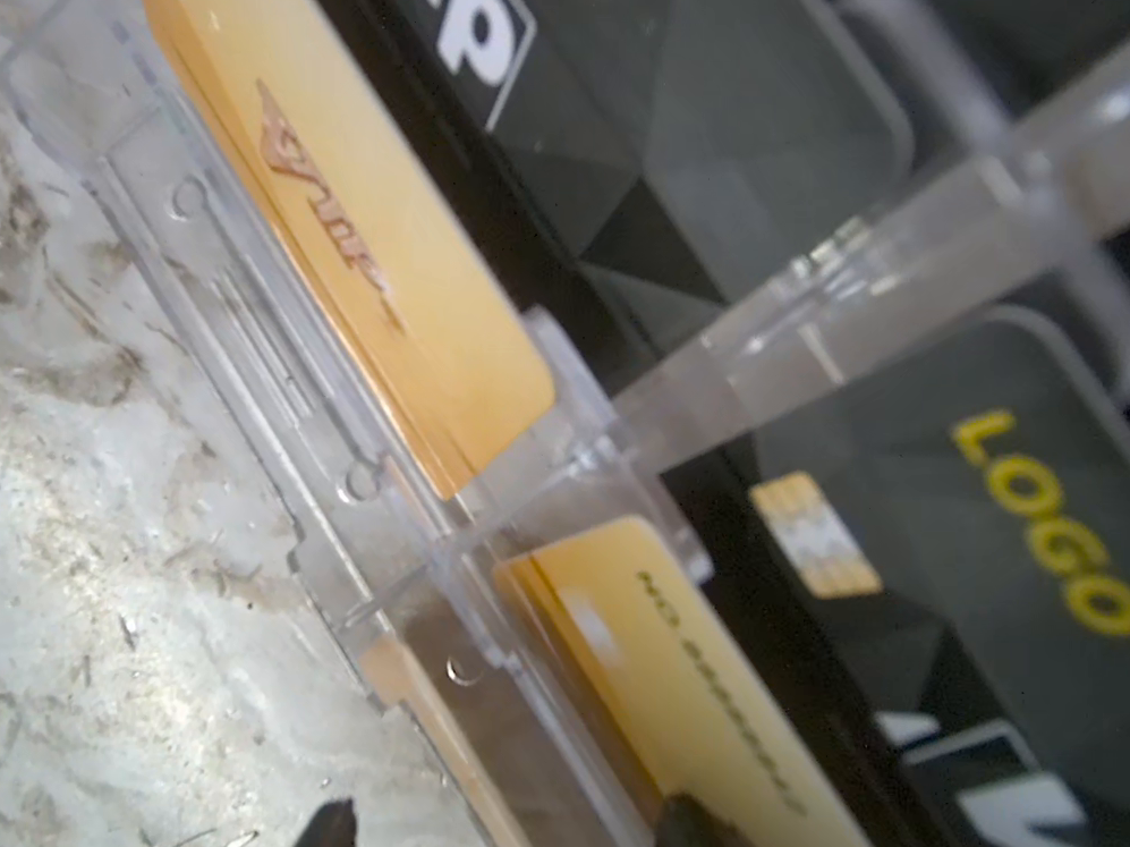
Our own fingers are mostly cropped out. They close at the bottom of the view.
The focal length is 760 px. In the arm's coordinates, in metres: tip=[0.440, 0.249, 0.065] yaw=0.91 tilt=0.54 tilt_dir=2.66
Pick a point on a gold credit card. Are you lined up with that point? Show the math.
Gold credit card: at (421, 312)
Spot straight below the gripper: (537, 725)
Gap right in the picture: about -0.010 m
Gap up in the picture: about 0.060 m
Picture right, in the arm's axes = (cos(yaw), sin(yaw)) = (cos(0.91), sin(0.91)) = (0.614, 0.790)
Picture up, in the arm's axes = (-sin(yaw), cos(yaw)) = (-0.790, 0.614)
Move = gap right * picture right + gap up * picture up = -0.010 * (0.614, 0.790) + 0.060 * (-0.790, 0.614) = (-0.054, 0.029) m
Goal = tip + move = (0.440, 0.249) + (-0.054, 0.029) = (0.386, 0.278) m
Length of the move = sqrt((-0.054)^2 + 0.029^2) = 0.061 m
Lined up (within 0.02 m)? 0.061 >= 0.02, so no
